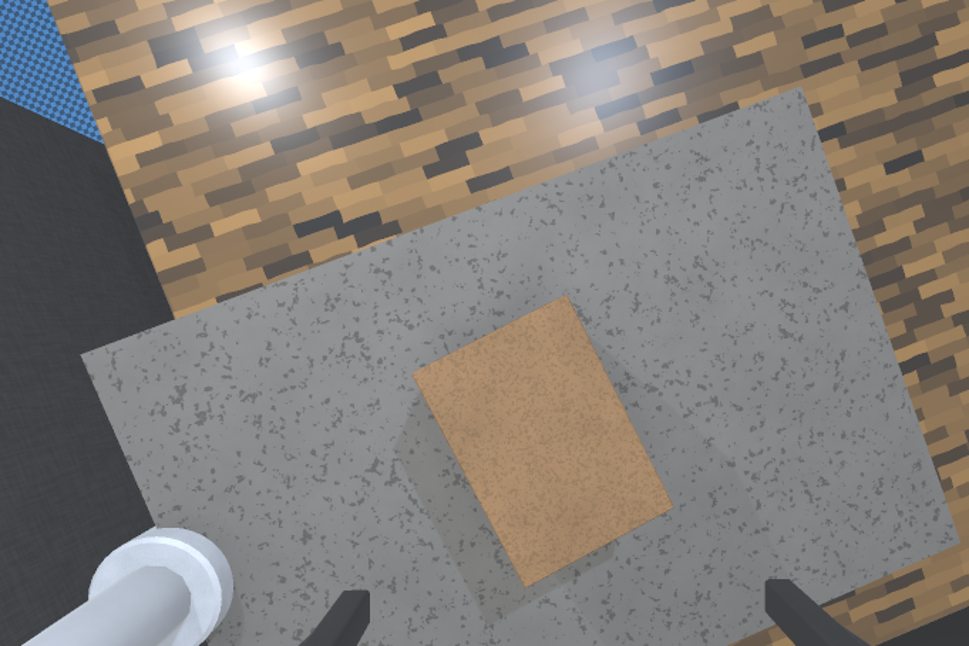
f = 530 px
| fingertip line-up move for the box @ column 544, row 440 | left by 0.0 centimetres, up by 0.8 centimetres |
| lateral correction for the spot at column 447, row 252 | left by 7.0 centimetres |
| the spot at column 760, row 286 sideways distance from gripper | right by 17.5 centimetres |
